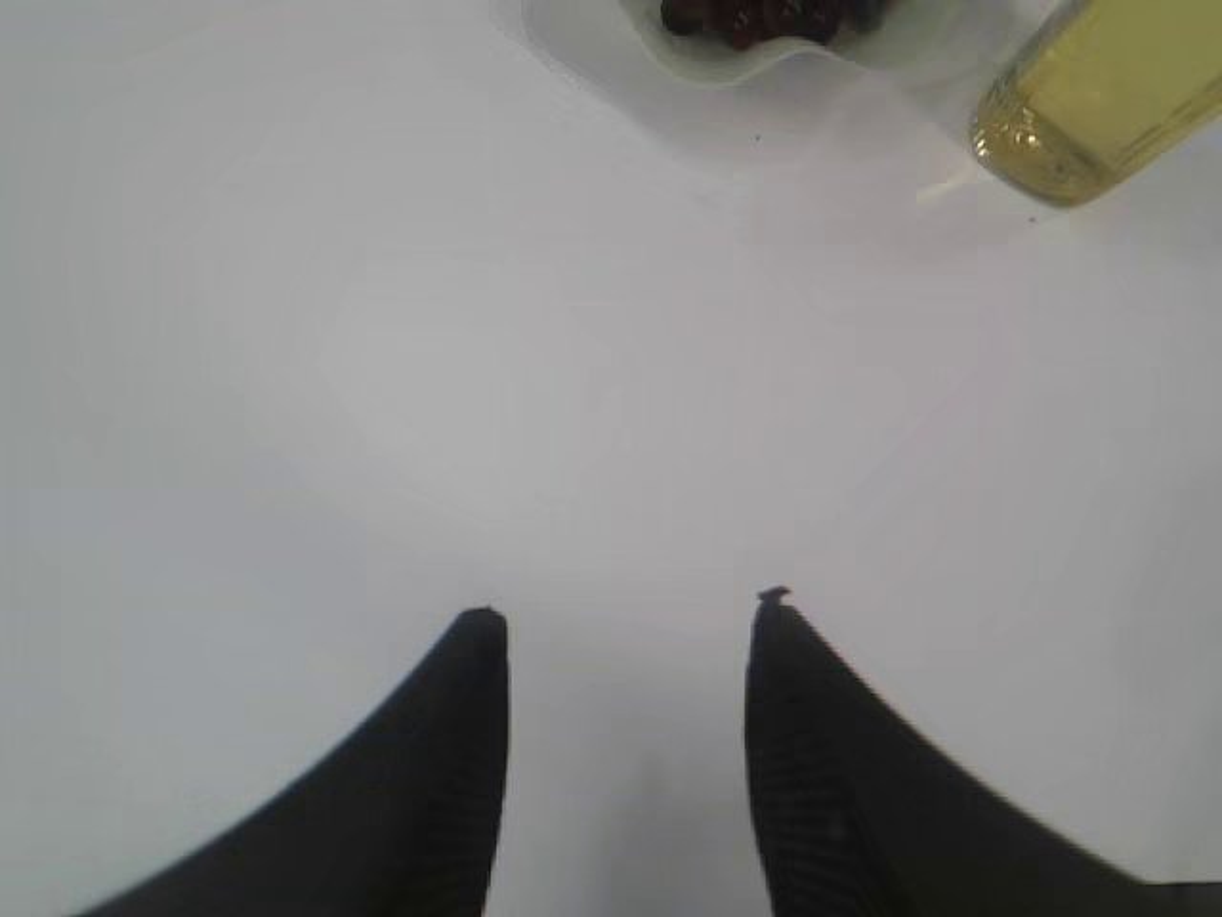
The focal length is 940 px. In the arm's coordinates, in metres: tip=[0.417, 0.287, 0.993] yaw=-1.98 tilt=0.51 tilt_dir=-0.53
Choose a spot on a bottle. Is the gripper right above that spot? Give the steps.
Bottle: pixel (1117, 77)
Going straight down, the gripper lands at: (576, 598)
Offset right in the image ≈ 0.174 m
Offset up in the image ≈ 0.175 m
Image right, in the arm's axes = (cos(yaw), sin(yaw)) = (cos(-1.98), sin(-1.98)) = (-0.398, -0.917)
Image up, in the arm's axes = (-sin(yaw), cos(yaw)) = (0.917, -0.398)
Move = offset right * image right + offset up * image up = 0.174 * (-0.398, -0.917) + 0.175 * (0.917, -0.398) = (0.091, -0.229) m
Target = tip + move = (0.417, 0.287) + (0.091, -0.229) = (0.508, 0.058) m
Length of the move = sqrt(0.091^2 + (-0.229)^2) = 0.246 m
Lined up (within 0.02 m)? 0.246 >= 0.02, so no
